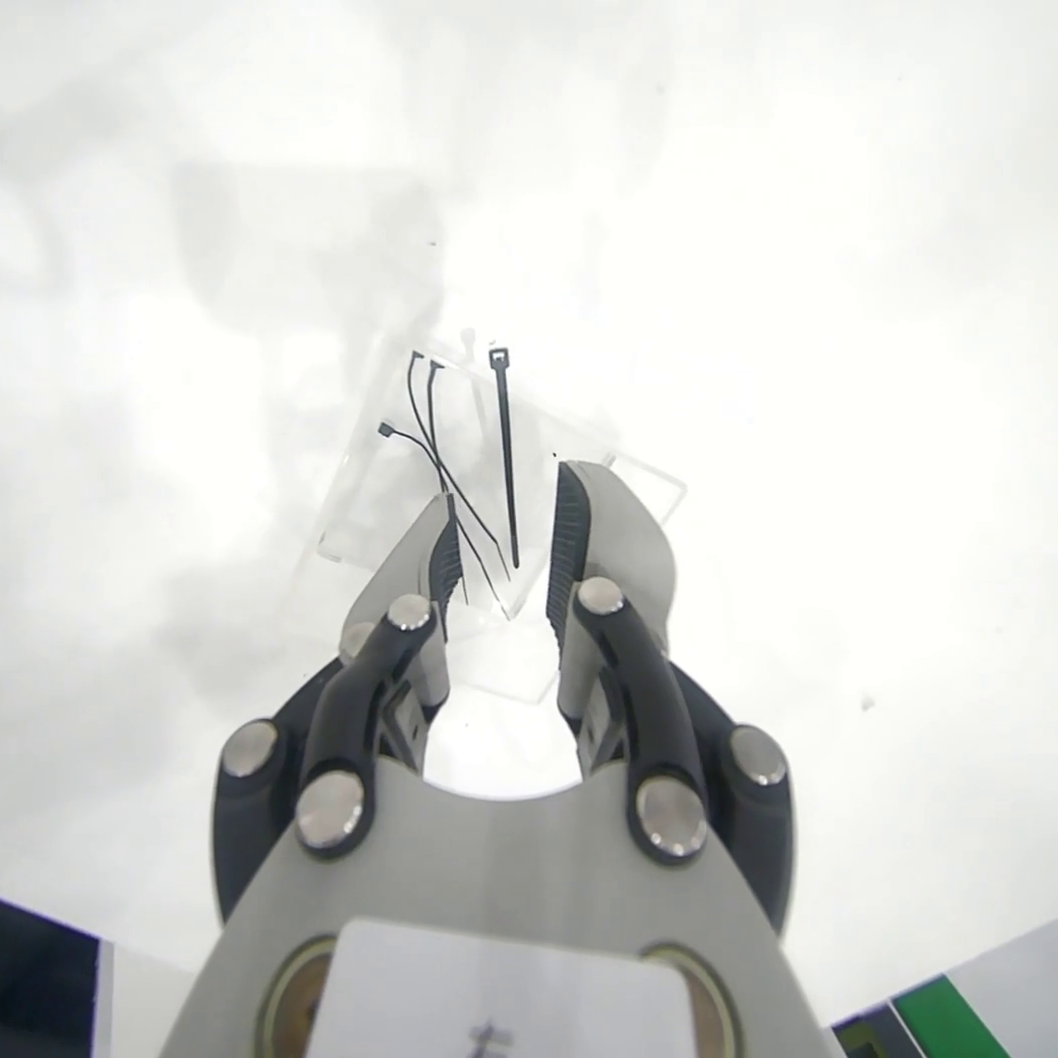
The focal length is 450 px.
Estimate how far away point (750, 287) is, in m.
0.158
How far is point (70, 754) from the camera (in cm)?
18.6
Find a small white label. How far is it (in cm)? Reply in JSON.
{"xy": [406, 990], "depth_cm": 4.3}
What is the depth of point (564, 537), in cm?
10.8
